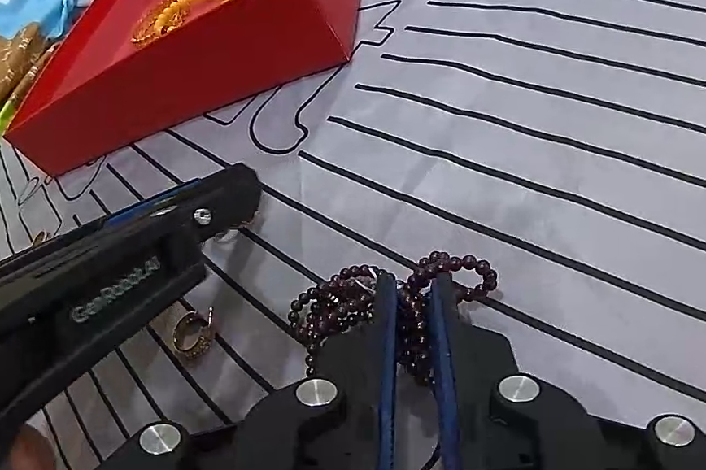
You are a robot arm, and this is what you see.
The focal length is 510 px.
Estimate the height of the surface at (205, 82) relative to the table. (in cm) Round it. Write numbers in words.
Two centimetres.
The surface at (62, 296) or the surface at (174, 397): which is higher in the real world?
The surface at (62, 296).
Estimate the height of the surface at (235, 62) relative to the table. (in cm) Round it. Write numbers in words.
Two centimetres.
